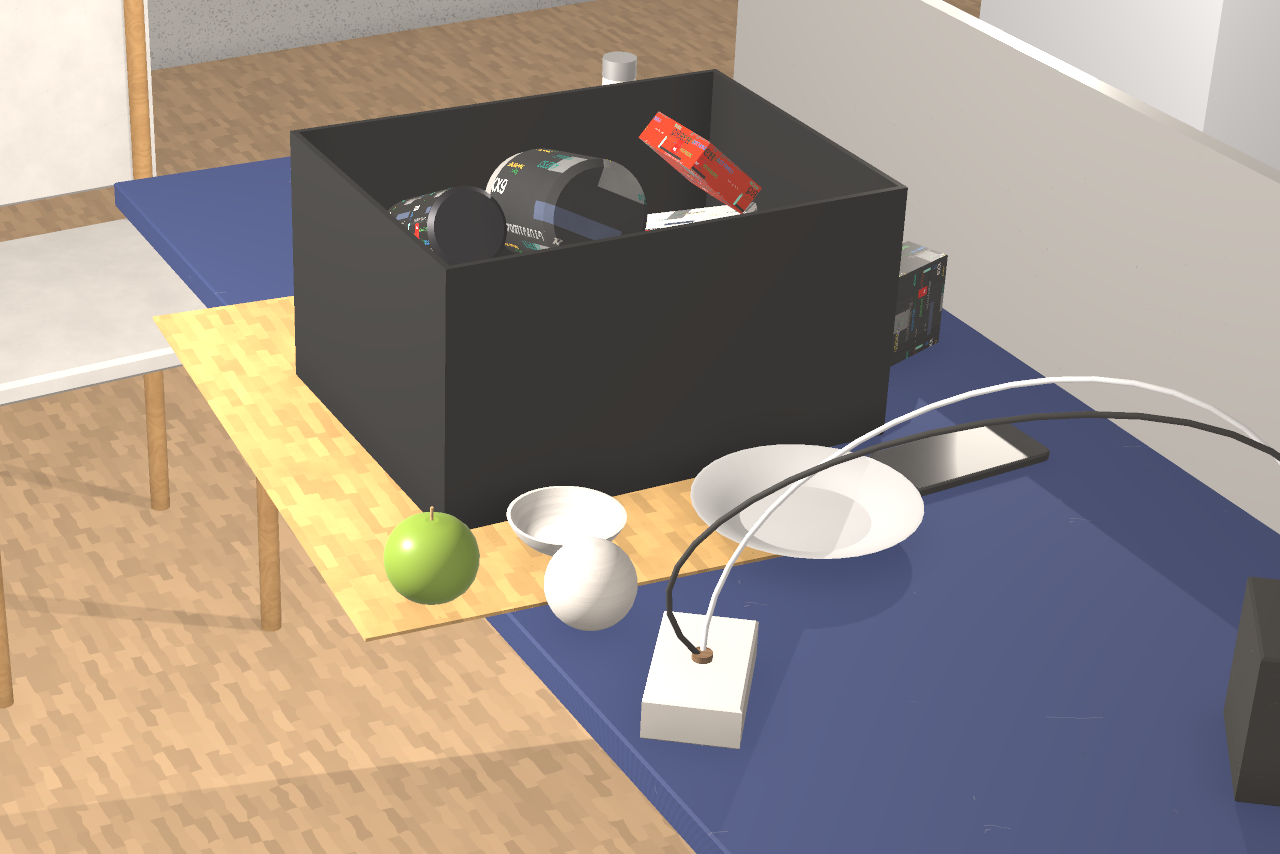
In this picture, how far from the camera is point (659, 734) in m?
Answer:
1.64
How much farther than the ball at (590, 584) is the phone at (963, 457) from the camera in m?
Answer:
0.28
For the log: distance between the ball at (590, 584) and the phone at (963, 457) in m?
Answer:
0.42
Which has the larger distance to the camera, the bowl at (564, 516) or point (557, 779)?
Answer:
point (557, 779)
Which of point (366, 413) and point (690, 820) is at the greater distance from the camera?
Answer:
point (366, 413)
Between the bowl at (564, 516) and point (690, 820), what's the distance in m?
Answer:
0.37
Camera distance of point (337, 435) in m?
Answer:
2.00
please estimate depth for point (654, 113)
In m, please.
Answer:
2.16
